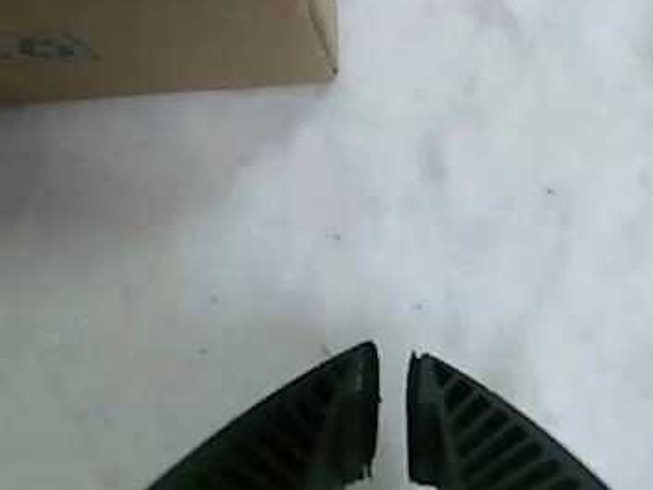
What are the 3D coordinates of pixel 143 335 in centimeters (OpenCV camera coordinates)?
(-3.4, 1.7, 16.2)

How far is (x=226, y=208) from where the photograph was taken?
0.536ft

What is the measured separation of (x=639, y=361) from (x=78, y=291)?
10.6 centimetres

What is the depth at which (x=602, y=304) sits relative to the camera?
15.0cm

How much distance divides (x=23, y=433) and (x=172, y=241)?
0.04 meters

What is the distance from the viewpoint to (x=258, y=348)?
158 millimetres

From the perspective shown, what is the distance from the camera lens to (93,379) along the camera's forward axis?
0.16 meters

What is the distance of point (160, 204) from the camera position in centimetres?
16.5

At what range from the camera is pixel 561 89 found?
0.16m

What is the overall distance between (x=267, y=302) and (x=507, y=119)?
0.06m

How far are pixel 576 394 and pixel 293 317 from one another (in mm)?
54

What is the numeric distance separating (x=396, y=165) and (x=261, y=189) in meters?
0.03

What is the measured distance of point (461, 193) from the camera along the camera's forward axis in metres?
0.16

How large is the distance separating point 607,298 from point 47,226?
107mm

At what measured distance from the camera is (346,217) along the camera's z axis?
16.0cm

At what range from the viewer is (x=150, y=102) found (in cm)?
16.9

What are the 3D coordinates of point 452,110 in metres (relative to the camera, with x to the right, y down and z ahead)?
(0.024, -0.026, 0.160)

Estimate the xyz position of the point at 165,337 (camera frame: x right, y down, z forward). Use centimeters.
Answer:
(-3.0, 1.7, 16.1)
